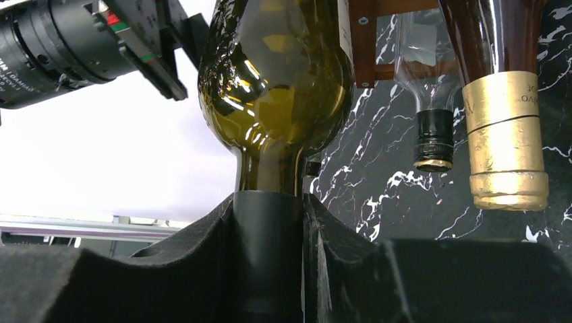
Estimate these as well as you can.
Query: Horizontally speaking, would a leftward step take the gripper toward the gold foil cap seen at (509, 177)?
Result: nope
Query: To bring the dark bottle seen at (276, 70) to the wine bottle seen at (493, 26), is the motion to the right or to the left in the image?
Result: right
